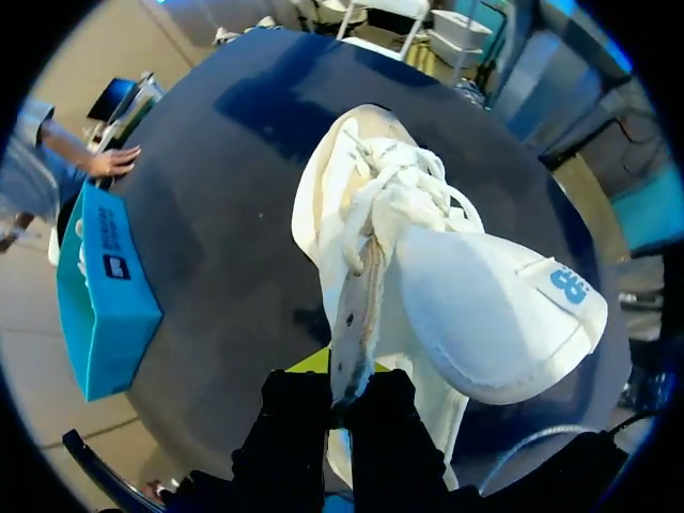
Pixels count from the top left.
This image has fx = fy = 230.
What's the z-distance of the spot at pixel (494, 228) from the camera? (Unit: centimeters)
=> 24.8 centimeters
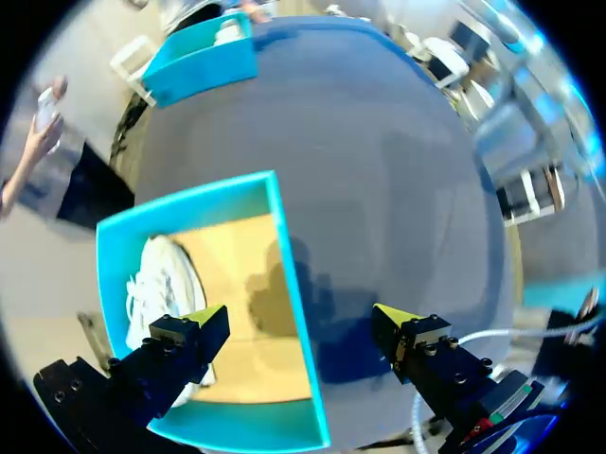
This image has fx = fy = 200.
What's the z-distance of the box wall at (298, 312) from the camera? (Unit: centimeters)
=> 18.5 centimeters
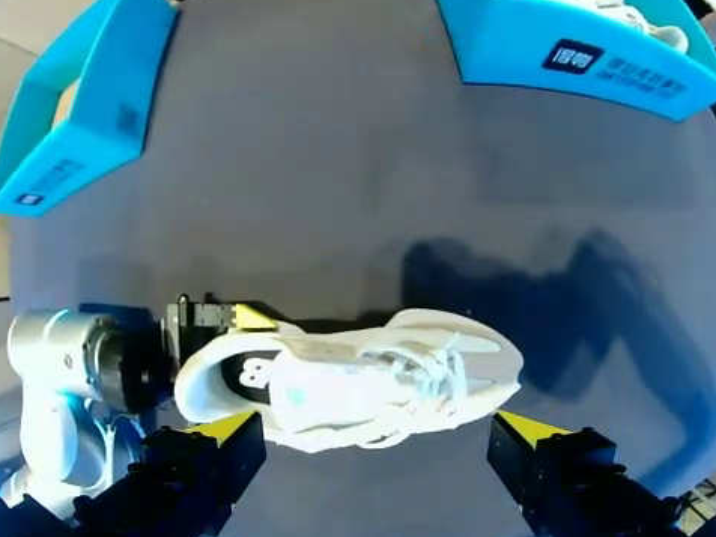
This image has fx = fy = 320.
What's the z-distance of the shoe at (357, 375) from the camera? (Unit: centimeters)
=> 19.6 centimeters
